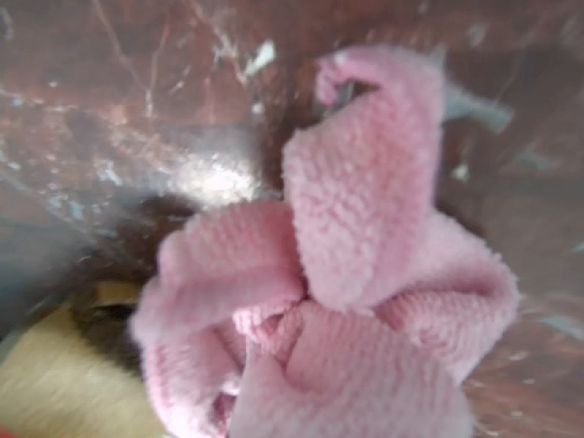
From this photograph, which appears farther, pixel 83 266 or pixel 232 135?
pixel 83 266

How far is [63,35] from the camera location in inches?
2.61

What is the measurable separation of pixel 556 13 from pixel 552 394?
0.367 feet

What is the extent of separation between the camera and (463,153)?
2.56 inches

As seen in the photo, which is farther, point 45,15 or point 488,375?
point 488,375

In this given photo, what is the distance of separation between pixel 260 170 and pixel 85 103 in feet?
0.165

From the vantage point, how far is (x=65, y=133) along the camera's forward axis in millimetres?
81

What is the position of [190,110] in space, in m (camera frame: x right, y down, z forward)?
(-0.026, -0.026, 0.071)

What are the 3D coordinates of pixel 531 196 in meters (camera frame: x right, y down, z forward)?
(0.056, -0.005, 0.067)

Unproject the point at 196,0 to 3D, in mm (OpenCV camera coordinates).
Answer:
(-20, -43, 58)

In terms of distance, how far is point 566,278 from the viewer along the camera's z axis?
0.253 feet

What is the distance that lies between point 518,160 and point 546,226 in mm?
19

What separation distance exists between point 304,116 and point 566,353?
0.105m

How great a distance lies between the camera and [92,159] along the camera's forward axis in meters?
0.084

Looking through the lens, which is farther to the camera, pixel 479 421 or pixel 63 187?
pixel 479 421

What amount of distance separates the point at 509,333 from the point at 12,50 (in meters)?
0.160

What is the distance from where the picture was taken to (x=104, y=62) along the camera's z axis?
0.068 m

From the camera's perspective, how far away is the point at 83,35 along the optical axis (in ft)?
0.215

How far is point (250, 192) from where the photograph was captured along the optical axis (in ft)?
0.264

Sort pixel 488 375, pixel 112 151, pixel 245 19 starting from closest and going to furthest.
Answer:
pixel 245 19 < pixel 112 151 < pixel 488 375

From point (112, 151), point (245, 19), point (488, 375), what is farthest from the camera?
point (488, 375)

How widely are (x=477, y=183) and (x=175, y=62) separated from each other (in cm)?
7.6

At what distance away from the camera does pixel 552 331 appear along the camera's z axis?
0.287 feet
